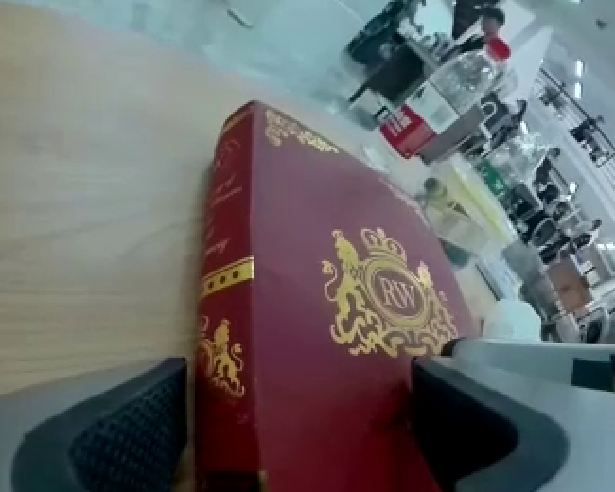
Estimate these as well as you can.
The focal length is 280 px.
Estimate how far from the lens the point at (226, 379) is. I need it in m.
Roughly 0.073m from the viewpoint.
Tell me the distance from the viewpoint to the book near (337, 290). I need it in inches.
Approximately 3.9in.
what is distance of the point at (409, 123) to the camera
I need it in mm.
Approximately 329mm.
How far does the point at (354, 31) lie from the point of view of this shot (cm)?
About 208.4cm.
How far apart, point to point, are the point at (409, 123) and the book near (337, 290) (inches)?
roughly 12.1in
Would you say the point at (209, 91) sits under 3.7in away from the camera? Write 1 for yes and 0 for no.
0
